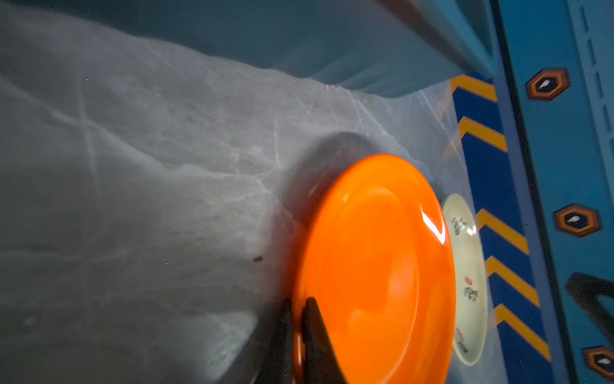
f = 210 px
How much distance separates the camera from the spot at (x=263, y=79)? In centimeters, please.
Maybe 10.8 cm.
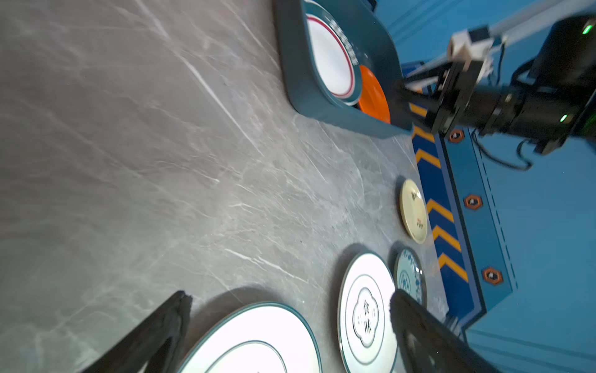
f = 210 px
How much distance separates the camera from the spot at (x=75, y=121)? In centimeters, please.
Maybe 15.7 cm.
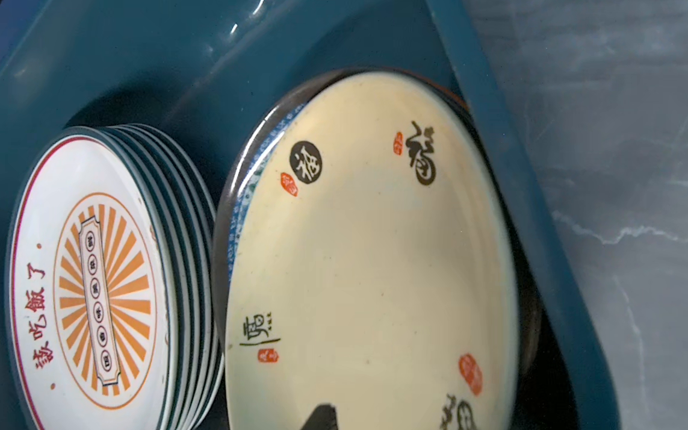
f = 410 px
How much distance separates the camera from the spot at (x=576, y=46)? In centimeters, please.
Maybe 13.4 cm.
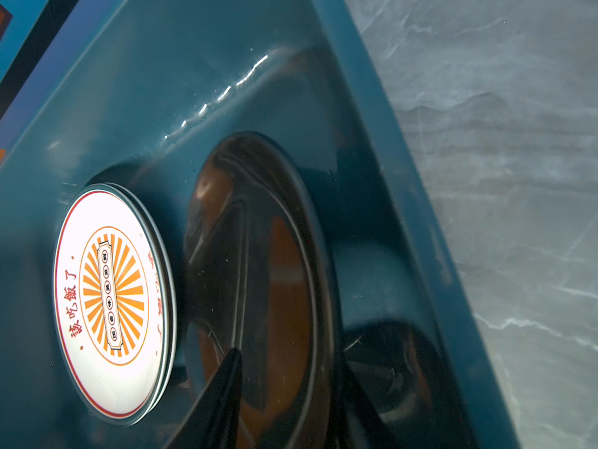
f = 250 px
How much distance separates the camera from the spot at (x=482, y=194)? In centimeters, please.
Maybe 11.9 cm.
